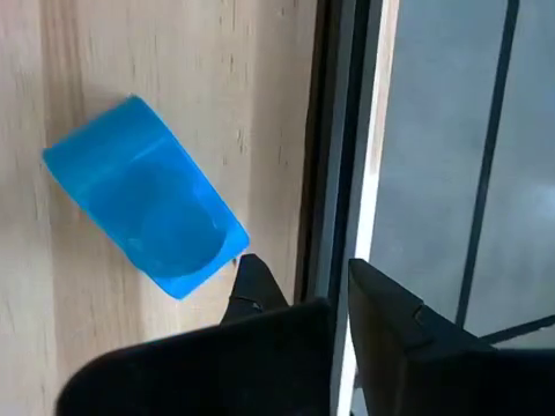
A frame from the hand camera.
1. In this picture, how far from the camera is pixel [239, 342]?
About 55 mm.
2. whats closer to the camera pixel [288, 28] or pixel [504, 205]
Pixel [288, 28].
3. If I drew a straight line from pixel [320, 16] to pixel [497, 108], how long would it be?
About 1628 mm.
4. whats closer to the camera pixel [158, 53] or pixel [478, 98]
Pixel [158, 53].
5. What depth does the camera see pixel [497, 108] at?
About 1471 mm.
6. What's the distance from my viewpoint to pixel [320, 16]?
About 158 mm.
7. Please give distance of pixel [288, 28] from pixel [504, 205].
About 1803 mm.
